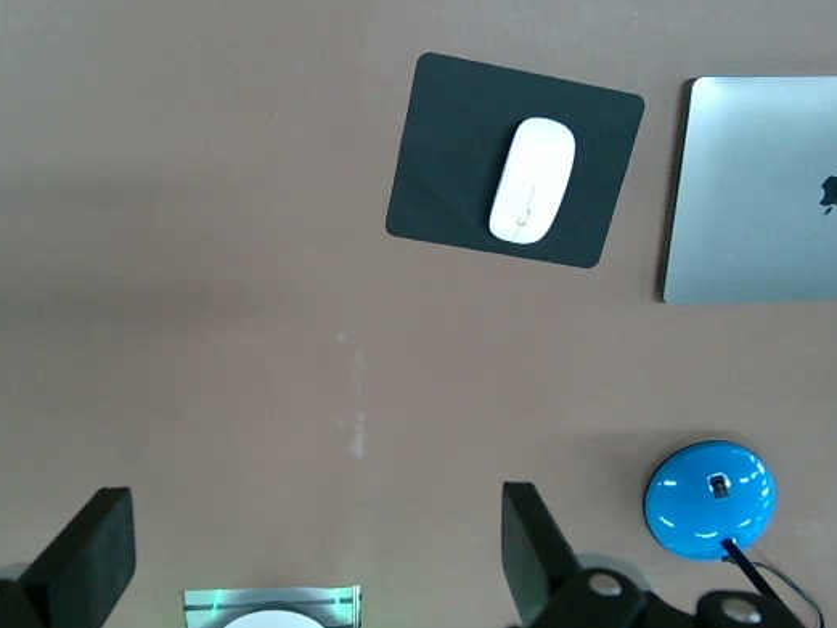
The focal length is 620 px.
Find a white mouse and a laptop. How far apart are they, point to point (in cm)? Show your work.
White mouse: pixel (538, 164), depth ≈ 53.9 cm
Laptop: pixel (770, 217), depth ≈ 58.3 cm
Difference across the image ≈ 23.6 cm
Depth difference = 58.3 − 53.9 = 4.4 cm
Straight-line distance = √(difference across the image² + depth difference²) = √(23.6² + 4.4²) = 24.0 cm
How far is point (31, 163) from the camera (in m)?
0.54
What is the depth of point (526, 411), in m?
0.64
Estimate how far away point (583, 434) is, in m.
0.65
